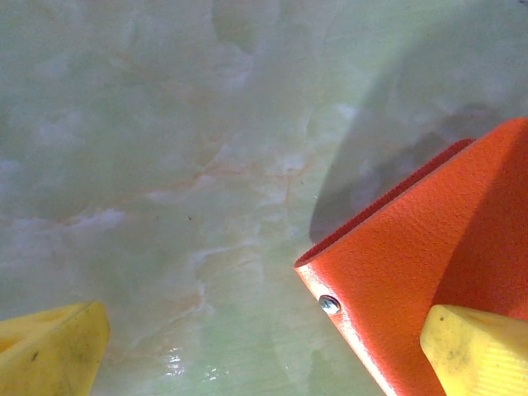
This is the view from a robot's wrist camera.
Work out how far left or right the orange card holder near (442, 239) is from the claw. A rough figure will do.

right by 47 mm

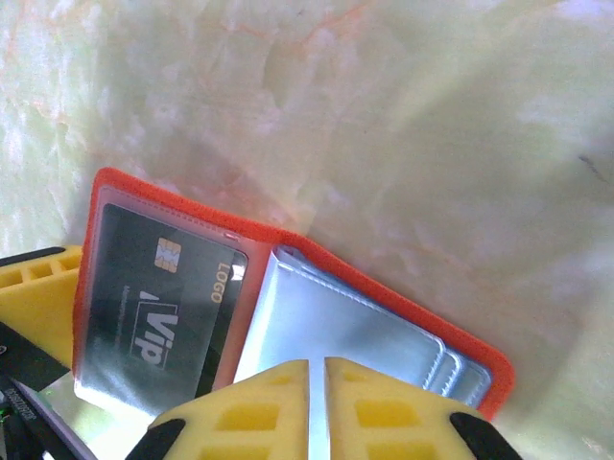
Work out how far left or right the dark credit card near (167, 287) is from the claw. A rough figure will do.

left by 52 mm

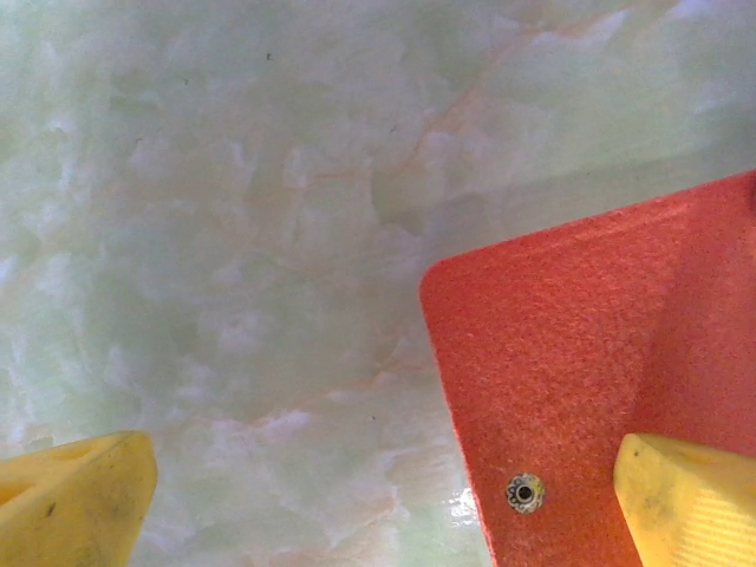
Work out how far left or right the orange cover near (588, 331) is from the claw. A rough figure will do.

right by 42 mm

